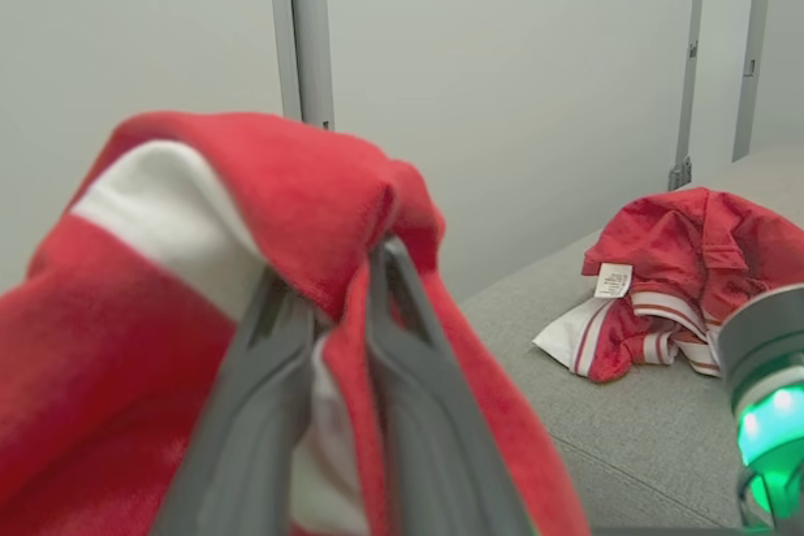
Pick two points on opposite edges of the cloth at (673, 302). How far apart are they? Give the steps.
Actual size ~ 16.1 cm
Endpoints: (617, 378), (749, 202)
Apparent size = sqrt((749 - 617)**2 + (378 - 202)**2) = 220 px
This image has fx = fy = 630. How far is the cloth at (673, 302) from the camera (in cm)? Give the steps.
Depth = focal length * actual size / apparent size = 630 * 16.1 / 220 = 46.1 cm
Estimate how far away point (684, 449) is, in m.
0.42
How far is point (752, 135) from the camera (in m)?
1.30
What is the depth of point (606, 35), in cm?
115.9
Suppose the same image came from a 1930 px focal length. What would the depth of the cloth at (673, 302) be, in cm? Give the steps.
Depth = focal length * actual size / apparent size = 1930 * 16.1 / 220 = 141.2 cm
